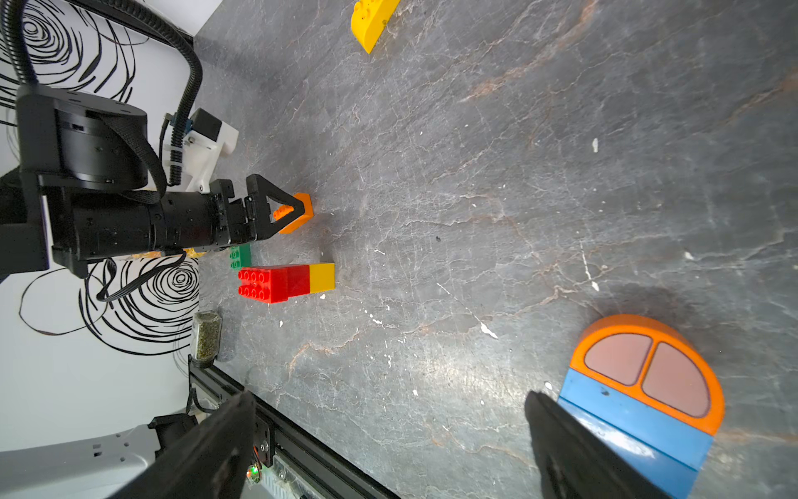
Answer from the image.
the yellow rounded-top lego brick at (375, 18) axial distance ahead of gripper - 11.6 inches
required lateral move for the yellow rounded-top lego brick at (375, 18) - left
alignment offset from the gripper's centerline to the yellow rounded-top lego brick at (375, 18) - left: 0.7 inches, up: 6.2 inches
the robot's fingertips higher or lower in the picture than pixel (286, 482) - higher
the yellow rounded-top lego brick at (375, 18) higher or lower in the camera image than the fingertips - higher
